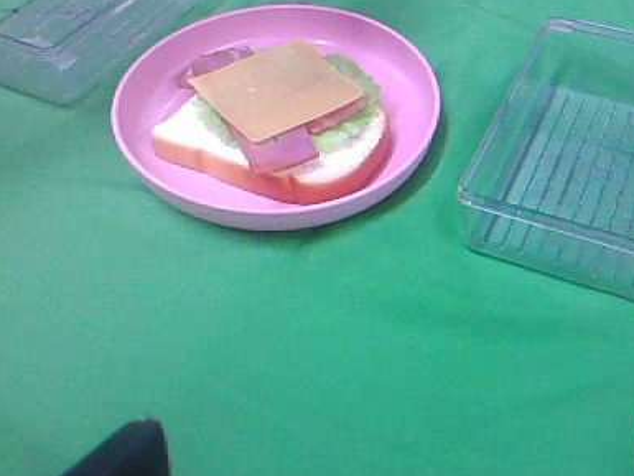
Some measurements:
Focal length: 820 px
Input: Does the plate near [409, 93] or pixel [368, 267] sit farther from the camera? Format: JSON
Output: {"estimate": "plate near [409, 93]"}
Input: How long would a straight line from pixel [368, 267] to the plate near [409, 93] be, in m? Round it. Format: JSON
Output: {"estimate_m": 0.14}
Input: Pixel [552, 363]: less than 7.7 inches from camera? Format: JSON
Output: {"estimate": false}
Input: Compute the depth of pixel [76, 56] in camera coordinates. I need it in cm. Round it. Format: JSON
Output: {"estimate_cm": 61}
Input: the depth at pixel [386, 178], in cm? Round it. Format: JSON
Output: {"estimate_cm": 48}
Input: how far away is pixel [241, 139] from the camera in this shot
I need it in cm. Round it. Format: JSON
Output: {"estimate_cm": 50}
